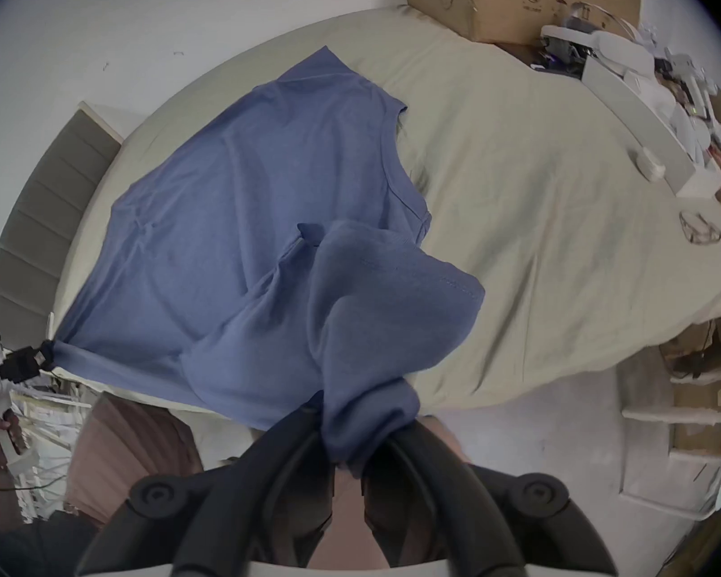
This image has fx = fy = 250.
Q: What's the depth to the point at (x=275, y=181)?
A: The distance from the camera to the point at (x=275, y=181) is 10.6 in.
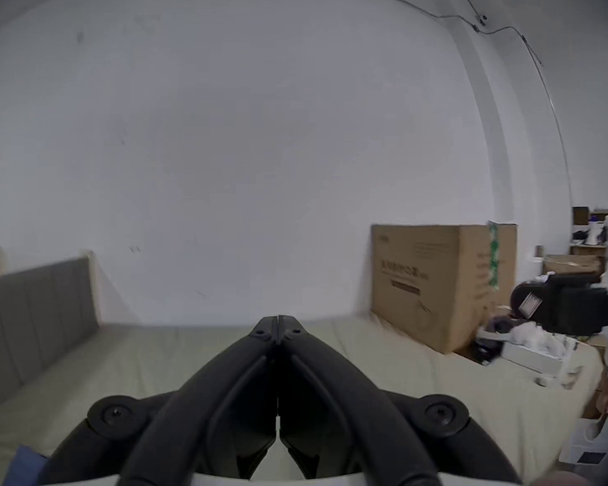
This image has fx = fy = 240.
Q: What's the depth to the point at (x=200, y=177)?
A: The distance from the camera to the point at (x=200, y=177) is 40.6 in.
